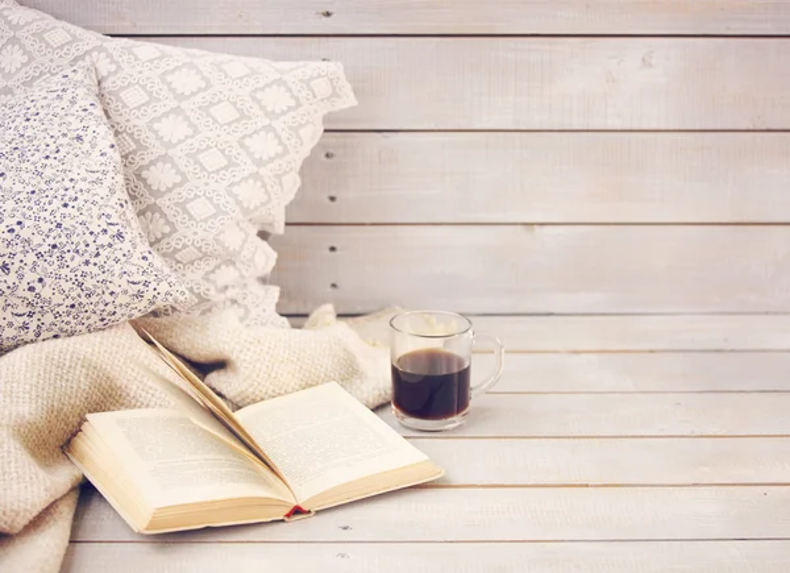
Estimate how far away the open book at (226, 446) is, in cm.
143.1
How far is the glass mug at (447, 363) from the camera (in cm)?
154.2
